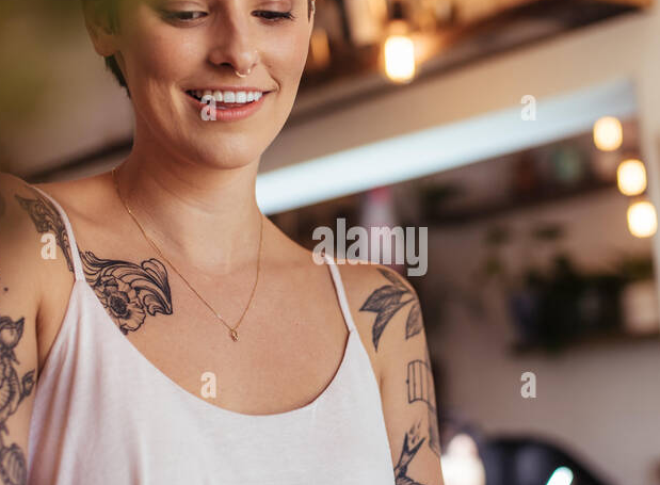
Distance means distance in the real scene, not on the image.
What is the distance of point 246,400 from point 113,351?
0.38 ft

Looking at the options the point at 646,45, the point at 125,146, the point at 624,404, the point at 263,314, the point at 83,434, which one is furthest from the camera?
the point at 624,404

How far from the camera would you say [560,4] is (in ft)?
7.97

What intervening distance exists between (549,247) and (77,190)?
146 inches

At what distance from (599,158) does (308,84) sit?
1.61 meters

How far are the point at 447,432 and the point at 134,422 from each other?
2.57 meters

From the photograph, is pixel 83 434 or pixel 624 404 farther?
pixel 624 404

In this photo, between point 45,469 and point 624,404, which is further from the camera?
point 624,404

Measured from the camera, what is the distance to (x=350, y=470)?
84cm

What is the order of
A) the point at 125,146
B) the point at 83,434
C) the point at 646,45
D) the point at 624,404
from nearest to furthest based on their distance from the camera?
the point at 83,434 < the point at 646,45 < the point at 125,146 < the point at 624,404

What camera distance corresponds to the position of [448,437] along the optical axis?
10.5ft

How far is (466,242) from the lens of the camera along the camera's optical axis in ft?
15.4

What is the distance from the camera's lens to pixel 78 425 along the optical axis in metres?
0.75

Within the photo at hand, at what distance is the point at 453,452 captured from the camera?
10.3ft

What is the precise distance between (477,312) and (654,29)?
225 centimetres

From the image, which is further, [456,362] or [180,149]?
[456,362]

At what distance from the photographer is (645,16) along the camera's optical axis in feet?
8.24

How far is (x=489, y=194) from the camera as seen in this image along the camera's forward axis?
4.65m

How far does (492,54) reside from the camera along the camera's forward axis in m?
2.82

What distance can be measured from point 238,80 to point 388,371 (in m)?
0.33

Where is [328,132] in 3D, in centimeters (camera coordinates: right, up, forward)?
(0, 32, 322)

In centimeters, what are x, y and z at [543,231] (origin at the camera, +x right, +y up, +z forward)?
(86, 4, 433)

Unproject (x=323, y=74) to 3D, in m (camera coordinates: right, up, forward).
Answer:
(-0.02, 0.46, 2.98)
